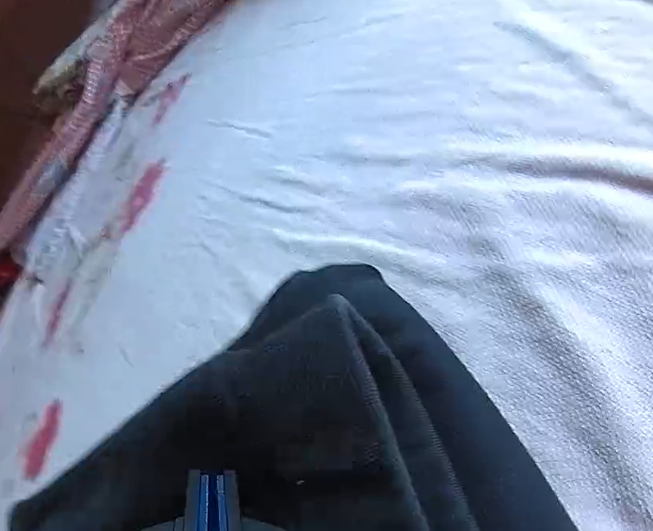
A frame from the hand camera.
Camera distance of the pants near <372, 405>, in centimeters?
13.0 cm.
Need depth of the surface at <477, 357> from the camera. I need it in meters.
0.157 m.
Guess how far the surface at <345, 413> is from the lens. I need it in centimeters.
13.3 cm.
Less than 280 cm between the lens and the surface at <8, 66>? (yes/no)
Yes.
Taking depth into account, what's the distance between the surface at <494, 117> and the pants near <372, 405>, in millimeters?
138 mm.
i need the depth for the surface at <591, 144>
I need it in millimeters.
160 mm.
